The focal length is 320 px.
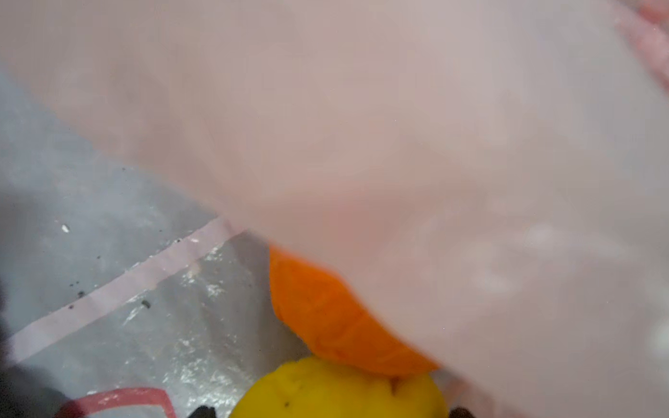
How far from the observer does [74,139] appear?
0.406ft

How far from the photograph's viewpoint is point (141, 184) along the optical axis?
125 mm

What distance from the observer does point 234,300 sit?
4.89 inches

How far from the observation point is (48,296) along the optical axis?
4.62 inches

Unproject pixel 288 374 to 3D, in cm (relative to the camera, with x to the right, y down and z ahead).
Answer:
(-1.3, 4.3, 8.7)

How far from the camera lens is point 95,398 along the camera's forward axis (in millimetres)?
115

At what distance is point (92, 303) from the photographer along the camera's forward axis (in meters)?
0.119

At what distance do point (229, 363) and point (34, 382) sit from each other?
0.070 m

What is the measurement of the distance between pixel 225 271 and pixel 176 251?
0.065 ft

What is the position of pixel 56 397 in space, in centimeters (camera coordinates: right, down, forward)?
(-10.3, 6.5, 11.4)

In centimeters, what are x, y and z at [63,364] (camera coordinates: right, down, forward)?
(-10.1, 5.4, 11.5)

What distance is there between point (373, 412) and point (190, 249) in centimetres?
8.7

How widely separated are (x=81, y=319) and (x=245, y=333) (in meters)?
0.060

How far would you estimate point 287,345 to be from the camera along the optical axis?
0.124 m

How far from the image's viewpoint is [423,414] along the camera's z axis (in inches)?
3.20

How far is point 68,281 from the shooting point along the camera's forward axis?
11.9cm

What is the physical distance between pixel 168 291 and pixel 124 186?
0.135 ft

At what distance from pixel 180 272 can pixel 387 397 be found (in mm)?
88
